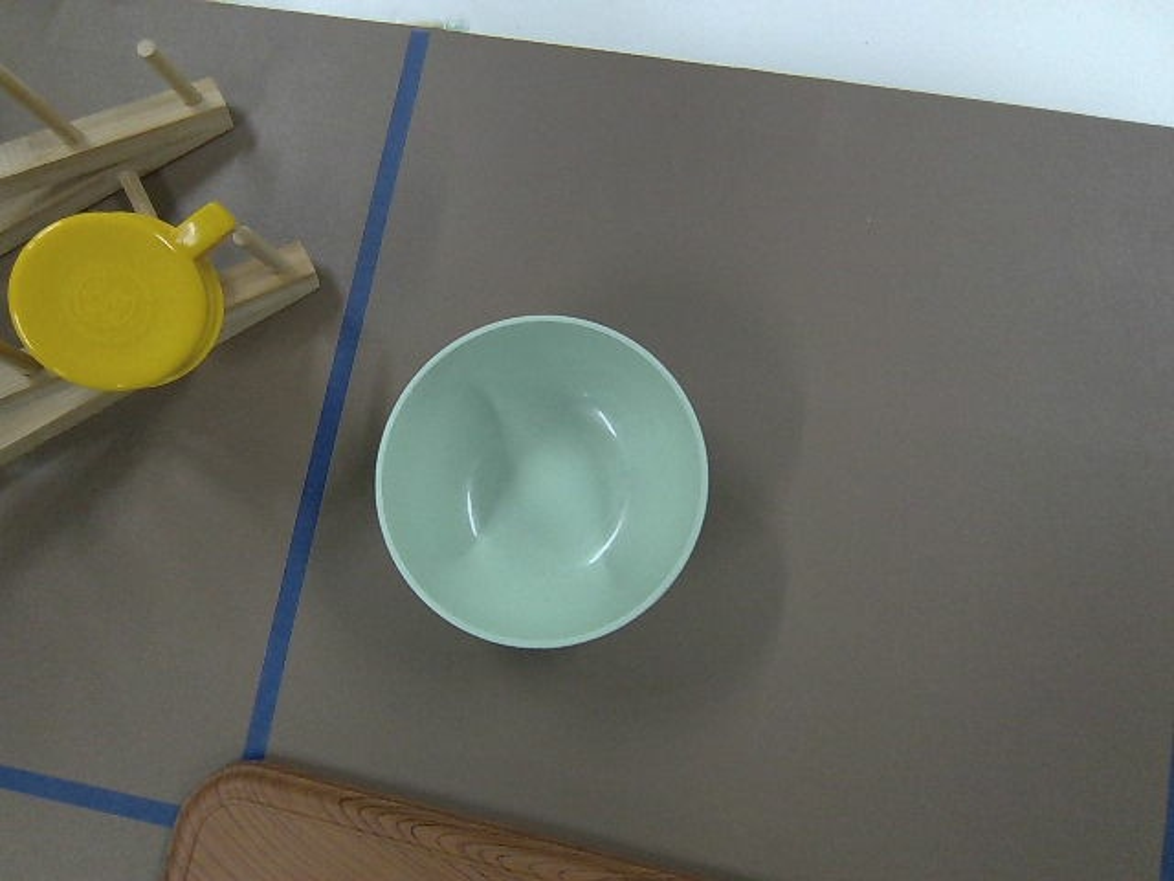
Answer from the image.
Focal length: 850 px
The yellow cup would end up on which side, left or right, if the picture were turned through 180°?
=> Right
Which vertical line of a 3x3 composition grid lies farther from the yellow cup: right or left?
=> Right
